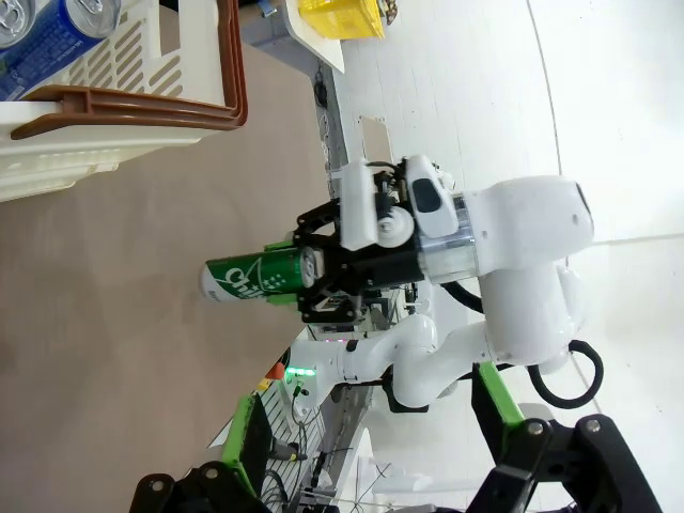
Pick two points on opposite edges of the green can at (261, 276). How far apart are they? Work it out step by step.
Real span ~ 4.9 cm
Endpoints: (258, 253), (265, 296)
Span in pixels = sqrt((265 - 258)**2 + (296 - 253)**2) = 44 px
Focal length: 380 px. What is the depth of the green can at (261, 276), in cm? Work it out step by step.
Distance = focal length * real span / span in pixels = 380 * 4.9 / 44 = 42.3 cm
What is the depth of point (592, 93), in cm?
352.8
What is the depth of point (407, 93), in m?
4.27
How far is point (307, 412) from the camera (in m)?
1.01
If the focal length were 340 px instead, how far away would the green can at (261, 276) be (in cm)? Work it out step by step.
Distance = focal length * real span / span in pixels = 340 * 4.9 / 44 = 37.9 cm
